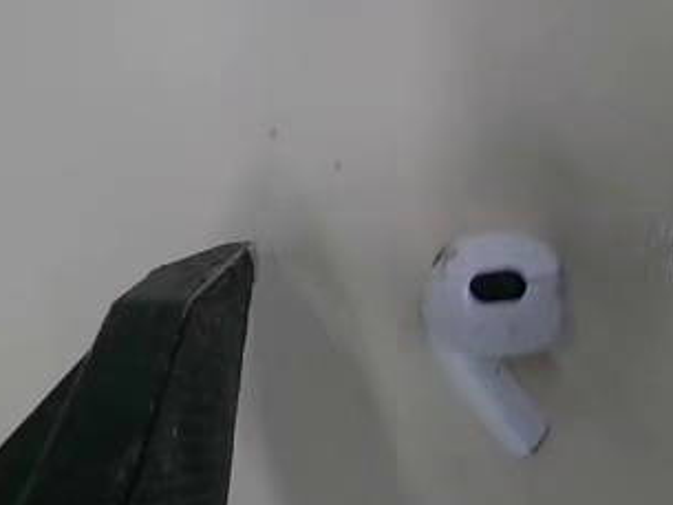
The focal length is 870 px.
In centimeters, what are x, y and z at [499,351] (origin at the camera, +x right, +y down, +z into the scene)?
(2.0, 1.2, 10.6)

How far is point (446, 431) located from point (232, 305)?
0.037m

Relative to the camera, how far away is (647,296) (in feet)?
0.342

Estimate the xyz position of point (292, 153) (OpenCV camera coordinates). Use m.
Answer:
(-0.005, -0.012, 0.105)

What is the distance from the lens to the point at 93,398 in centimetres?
7.0

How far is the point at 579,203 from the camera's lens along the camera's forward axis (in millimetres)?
102

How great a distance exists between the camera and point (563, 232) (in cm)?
10.3

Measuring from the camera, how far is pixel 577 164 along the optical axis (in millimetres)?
101

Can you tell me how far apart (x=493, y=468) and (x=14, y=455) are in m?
0.065

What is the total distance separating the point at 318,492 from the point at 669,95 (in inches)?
2.72

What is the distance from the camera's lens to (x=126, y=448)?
66mm

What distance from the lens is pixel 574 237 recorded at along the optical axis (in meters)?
0.103

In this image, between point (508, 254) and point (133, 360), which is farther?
point (508, 254)

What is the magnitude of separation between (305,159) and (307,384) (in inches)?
1.18

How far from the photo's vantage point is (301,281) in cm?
11.0

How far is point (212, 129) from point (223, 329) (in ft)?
0.095

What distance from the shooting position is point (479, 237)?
0.340 ft

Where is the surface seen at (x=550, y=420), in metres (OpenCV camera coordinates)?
(0.028, 0.021, 0.110)

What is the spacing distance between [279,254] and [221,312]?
0.072 ft

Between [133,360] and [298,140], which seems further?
[298,140]
